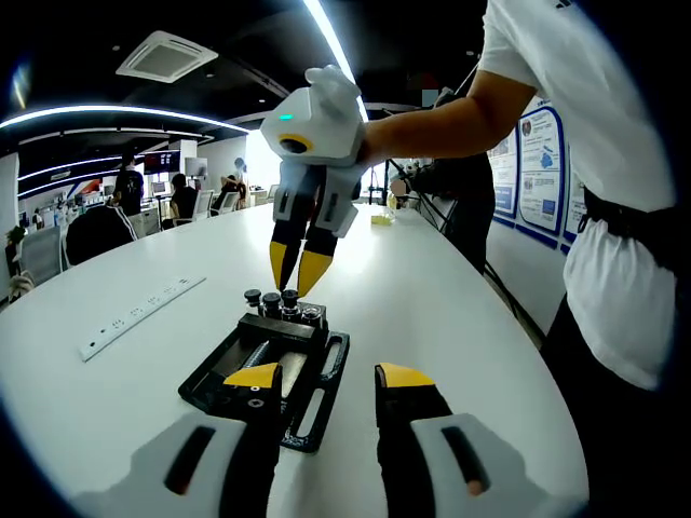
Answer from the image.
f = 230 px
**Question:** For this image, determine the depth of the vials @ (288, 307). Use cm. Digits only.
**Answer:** 22.2

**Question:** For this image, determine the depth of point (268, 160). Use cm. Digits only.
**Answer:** 535.3

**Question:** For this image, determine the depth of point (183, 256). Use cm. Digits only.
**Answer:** 50.9

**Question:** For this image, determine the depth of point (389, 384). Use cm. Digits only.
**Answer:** 8.4

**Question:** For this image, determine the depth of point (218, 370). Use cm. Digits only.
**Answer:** 16.6

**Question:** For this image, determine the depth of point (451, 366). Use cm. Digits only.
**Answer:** 21.2

